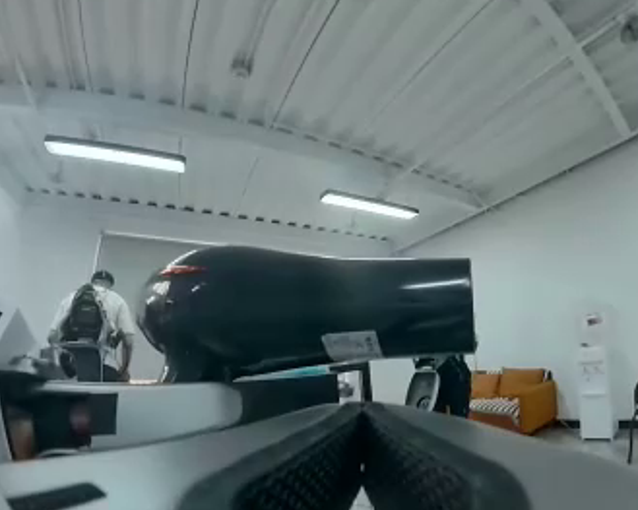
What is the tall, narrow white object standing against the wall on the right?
It looks like a water dispenser.
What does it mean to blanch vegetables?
Boil them briefly, then cool them in ice water.
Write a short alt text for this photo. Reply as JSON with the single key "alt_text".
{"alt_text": "Close view past gripper jaws of a black hair dryer in a white room, with a person wearing a backpack and an orange-brown sofa in the background"}
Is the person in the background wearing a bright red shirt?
No, the shirt is white.
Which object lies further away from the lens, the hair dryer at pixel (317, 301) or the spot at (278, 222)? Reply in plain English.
Seen from the camera, of the hair dryer at pixel (317, 301) and the spot at (278, 222) the further one is the spot at (278, 222).
